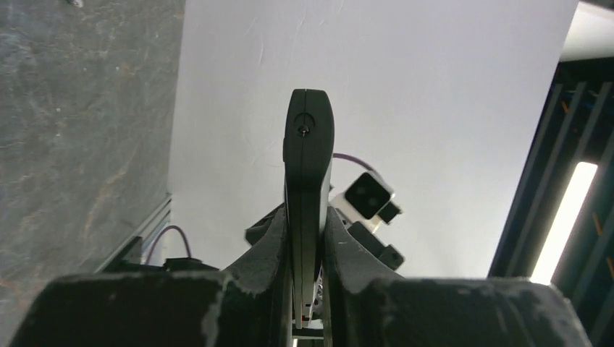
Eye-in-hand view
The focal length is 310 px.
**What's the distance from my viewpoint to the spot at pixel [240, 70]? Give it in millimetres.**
703

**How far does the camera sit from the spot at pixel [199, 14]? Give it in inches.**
25.9

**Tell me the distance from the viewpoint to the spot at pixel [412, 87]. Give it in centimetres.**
76.4

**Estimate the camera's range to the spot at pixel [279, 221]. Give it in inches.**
4.7

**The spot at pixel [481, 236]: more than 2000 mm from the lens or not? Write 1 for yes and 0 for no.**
0

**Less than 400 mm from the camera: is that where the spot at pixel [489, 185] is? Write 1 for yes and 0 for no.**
0

